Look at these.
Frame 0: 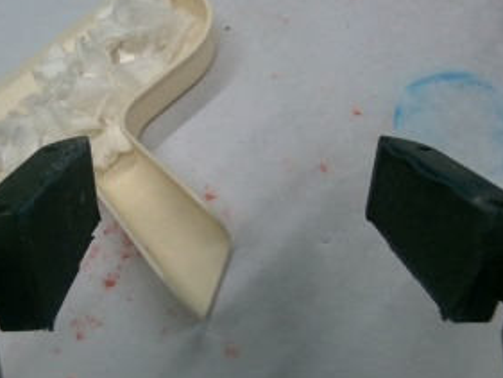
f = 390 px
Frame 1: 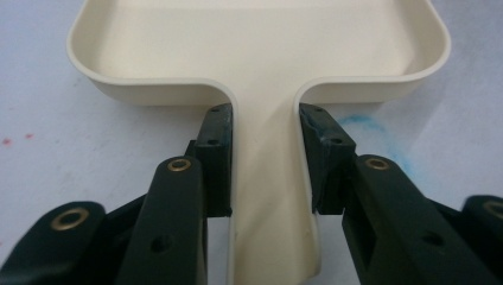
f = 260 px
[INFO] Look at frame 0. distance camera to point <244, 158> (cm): 16.2
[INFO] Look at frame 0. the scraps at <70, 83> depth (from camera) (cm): 16.4
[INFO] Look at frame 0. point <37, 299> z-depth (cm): 7.3
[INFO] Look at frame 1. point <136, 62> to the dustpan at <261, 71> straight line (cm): 6.1
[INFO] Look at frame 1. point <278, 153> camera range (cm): 10.5
